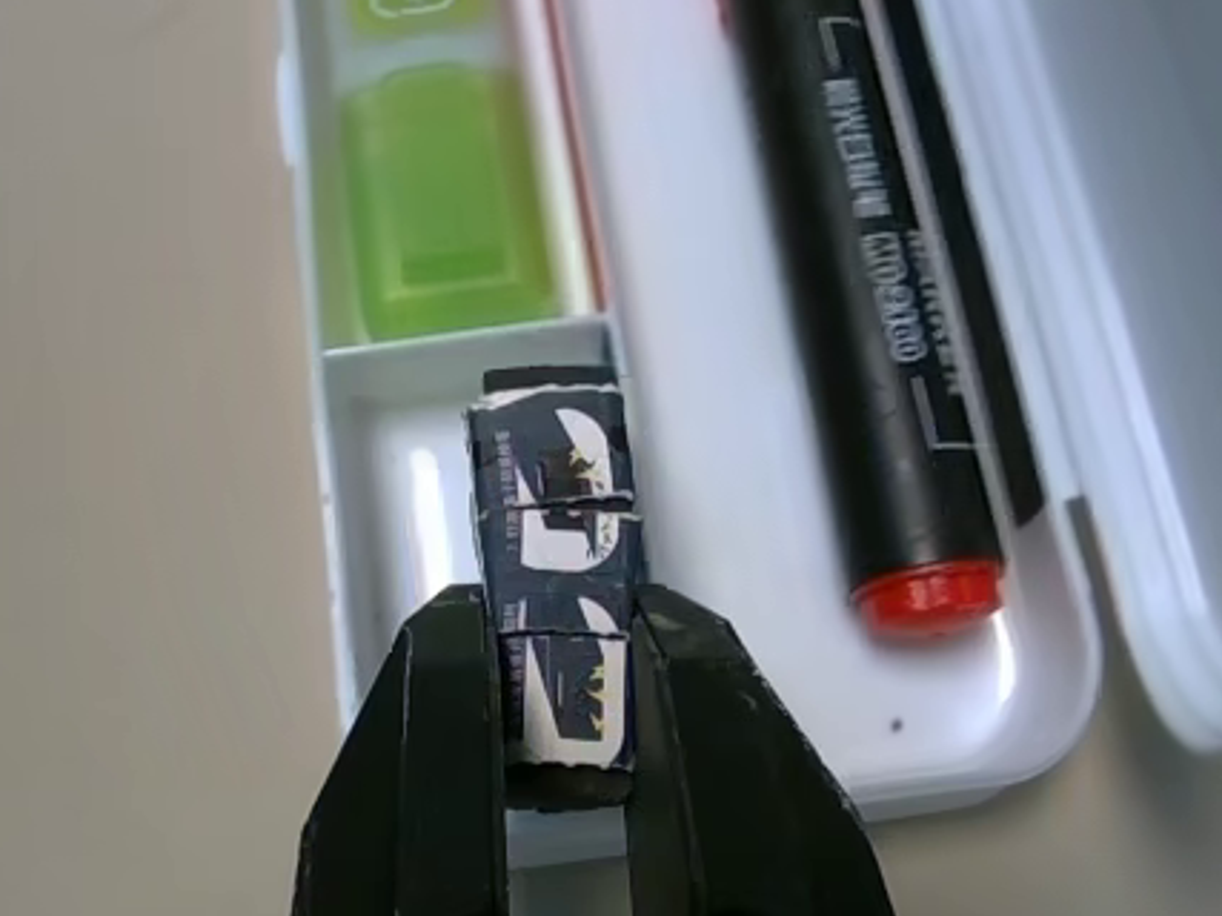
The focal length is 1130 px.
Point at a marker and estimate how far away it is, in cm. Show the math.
Pixel: (920, 533)
Endpoints: (786, 263), (923, 234)
Size in the image = √((923 - 786)² + (263 - 234)²) = 140 px
True size ≈ 1.6 cm
Distance from the camera = focal length · true size / size in the image = 1130 · 1.6 / 140 = 12.9 cm
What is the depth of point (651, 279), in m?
0.15
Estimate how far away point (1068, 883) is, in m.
0.13
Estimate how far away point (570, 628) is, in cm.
11.0
